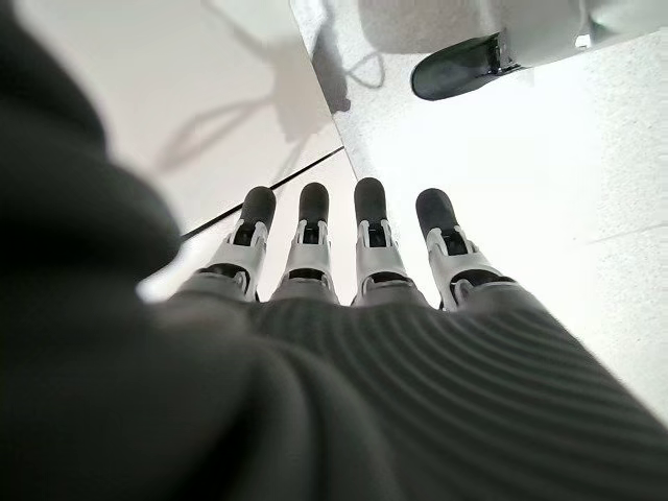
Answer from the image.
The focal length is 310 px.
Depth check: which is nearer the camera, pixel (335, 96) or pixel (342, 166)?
pixel (342, 166)
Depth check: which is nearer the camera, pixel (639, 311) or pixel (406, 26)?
pixel (406, 26)
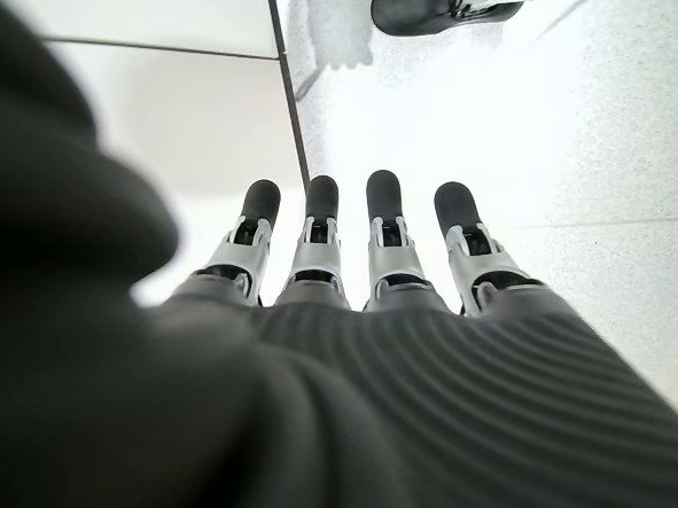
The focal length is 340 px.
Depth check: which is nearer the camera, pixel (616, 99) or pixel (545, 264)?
pixel (616, 99)
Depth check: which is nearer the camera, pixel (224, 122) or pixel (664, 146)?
pixel (224, 122)
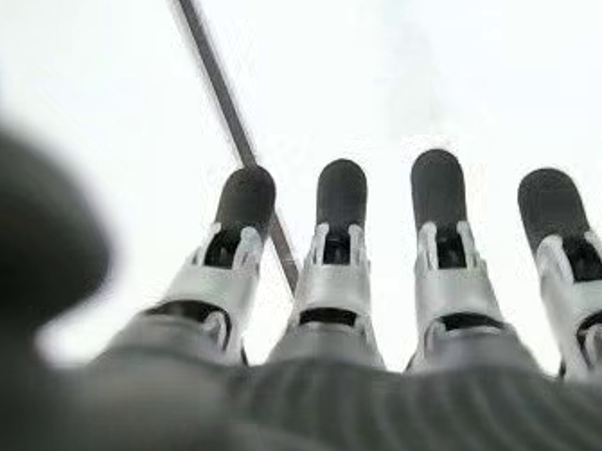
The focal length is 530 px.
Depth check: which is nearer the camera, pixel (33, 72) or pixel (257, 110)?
pixel (33, 72)
